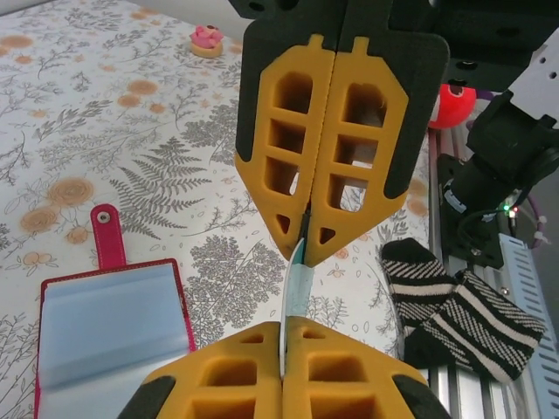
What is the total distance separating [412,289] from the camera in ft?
1.104

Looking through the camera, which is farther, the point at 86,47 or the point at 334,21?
the point at 86,47

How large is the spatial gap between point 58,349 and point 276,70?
0.808 ft

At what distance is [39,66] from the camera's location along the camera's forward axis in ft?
1.544

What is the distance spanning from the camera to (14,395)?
22.1 centimetres

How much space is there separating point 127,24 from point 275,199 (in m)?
0.662

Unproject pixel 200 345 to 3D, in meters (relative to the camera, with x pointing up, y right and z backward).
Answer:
(-0.106, -0.059, -0.266)

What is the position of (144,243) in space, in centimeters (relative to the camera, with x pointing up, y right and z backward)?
(-3.1, -12.2, -31.8)

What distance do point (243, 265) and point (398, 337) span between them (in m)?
0.155

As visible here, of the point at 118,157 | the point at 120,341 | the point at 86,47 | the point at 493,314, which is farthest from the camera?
the point at 86,47

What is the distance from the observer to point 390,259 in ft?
1.174

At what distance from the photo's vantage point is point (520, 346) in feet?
0.999

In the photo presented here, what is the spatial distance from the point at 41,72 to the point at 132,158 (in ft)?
0.702

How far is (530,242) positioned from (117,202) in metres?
0.499

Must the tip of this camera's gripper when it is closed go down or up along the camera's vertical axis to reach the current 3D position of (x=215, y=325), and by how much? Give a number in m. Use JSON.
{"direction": "down", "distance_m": 0.059}

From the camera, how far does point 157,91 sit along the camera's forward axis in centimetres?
49.0

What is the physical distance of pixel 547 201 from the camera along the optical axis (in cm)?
51.3

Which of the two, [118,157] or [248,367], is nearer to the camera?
[248,367]

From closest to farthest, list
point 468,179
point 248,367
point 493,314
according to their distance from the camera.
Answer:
point 248,367
point 493,314
point 468,179

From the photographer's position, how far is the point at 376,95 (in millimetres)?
89

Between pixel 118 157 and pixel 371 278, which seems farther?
pixel 118 157

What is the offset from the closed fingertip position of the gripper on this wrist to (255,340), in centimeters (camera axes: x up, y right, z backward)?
(0.4, -0.7, 1.3)

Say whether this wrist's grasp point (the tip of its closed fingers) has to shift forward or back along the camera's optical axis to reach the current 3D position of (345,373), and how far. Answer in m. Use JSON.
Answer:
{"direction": "back", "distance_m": 0.022}

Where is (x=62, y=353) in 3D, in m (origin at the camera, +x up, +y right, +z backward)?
(-0.099, -0.146, -0.233)

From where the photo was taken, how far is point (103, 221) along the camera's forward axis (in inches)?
11.36

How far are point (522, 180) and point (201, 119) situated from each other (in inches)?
15.30

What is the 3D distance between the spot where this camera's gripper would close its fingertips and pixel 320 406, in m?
0.037
